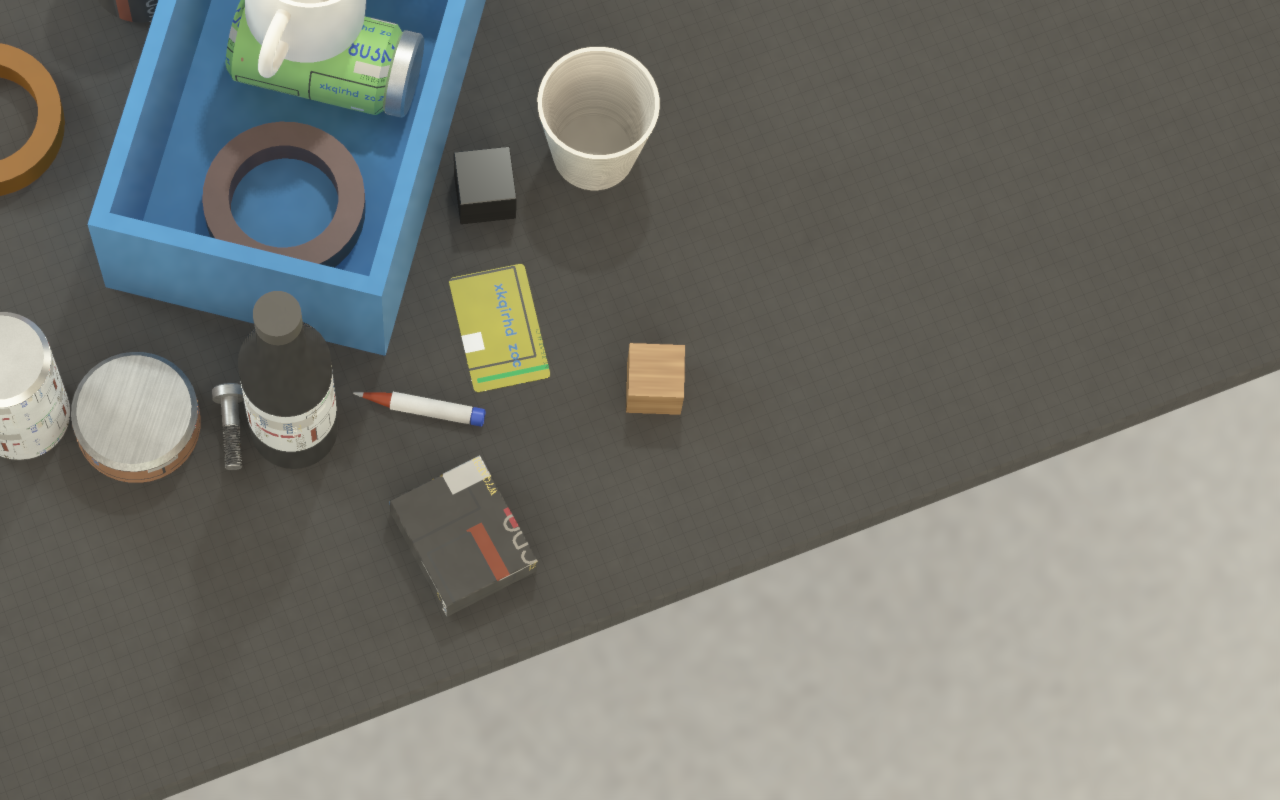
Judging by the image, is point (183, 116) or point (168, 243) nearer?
point (168, 243)

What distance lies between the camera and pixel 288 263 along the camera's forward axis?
221.8 centimetres

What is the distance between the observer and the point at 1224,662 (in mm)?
3160

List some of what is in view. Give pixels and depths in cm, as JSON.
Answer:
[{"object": "cube", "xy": [655, 378], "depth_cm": 229.3}, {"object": "mug", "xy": [302, 29], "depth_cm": 227.3}]

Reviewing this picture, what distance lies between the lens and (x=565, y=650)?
10.273ft

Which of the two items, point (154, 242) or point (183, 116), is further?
point (183, 116)

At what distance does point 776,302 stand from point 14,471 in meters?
0.537

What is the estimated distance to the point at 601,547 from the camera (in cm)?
229.3

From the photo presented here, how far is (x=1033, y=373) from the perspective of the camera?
234.8 centimetres

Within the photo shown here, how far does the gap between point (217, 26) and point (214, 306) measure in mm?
217

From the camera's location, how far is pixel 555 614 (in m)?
2.276

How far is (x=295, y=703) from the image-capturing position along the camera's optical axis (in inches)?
88.51

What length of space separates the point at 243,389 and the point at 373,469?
14.5 centimetres

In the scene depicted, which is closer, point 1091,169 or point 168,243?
point 168,243

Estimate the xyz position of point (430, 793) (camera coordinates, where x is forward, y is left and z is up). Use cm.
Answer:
(308.3, 19.2, -36.0)

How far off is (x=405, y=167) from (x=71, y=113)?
0.919ft

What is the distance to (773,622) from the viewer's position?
3150mm

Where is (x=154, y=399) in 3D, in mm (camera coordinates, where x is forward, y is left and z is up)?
(2273, 328, 0)
